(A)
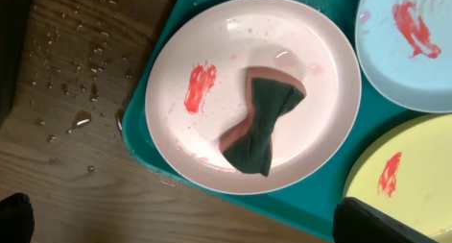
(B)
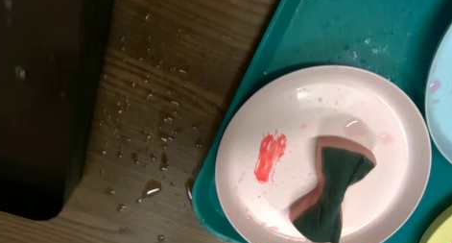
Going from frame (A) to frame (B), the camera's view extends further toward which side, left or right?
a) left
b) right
a
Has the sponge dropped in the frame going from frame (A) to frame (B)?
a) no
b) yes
b
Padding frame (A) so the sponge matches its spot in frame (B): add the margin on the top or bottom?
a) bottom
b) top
b
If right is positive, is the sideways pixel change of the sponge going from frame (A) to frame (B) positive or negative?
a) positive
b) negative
a
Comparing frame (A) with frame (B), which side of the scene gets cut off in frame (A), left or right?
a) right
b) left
b
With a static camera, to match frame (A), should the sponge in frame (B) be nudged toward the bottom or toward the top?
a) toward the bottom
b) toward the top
b
